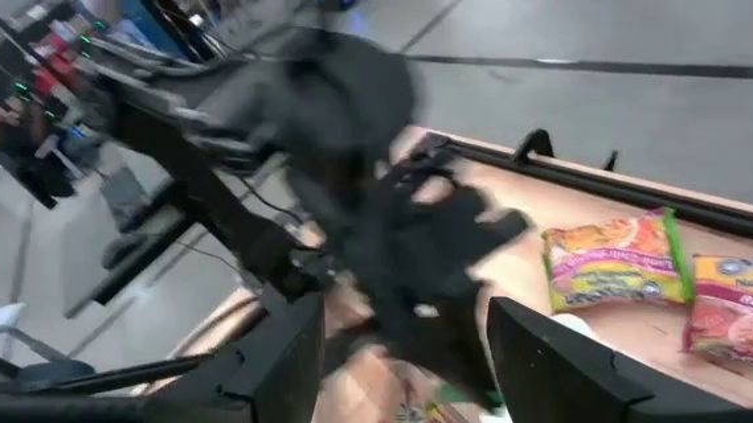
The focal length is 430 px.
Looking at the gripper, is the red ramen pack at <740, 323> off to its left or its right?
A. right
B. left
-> A
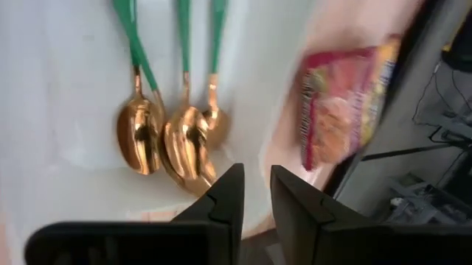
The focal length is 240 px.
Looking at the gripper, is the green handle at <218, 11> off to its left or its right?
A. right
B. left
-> B
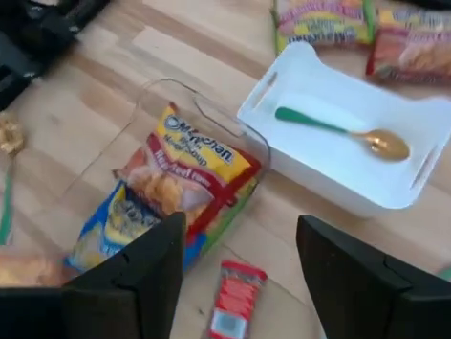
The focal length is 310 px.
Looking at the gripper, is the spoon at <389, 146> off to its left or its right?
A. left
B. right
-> B
